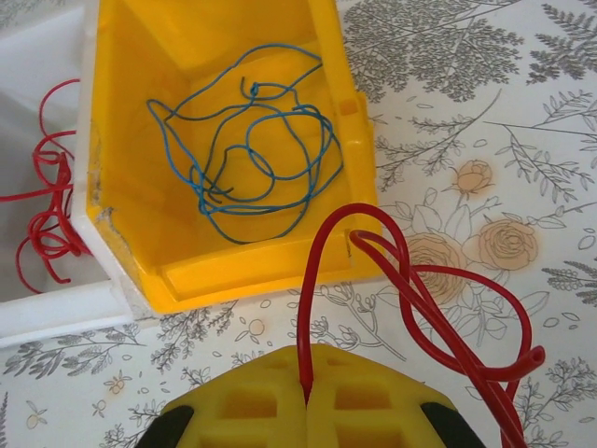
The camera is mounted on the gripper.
Depth of the white bin seen at x=56, y=313 from the viewer, in millimeters?
195 millimetres
I'd like the distance from the camera to the counter seen at x=485, y=112. Answer in millimeters.
203 millimetres
Which of the two, the yellow bin seen at x=225, y=271 or the surface at x=25, y=207, is further from the camera?
the surface at x=25, y=207
Give me the range from the camera to the surface at x=106, y=399. Answer in millimeters.
217 millimetres
is the surface at x=194, y=57 further away than 130 millimetres from cam
Write 1 for yes and 0 for no.
1
Depth of the surface at x=185, y=195 from the viewer, in millimeters?
217 millimetres
In the actual world, the white bin seen at x=56, y=313 is how far from the counter seen at x=485, y=112, in millimeters?
261 millimetres
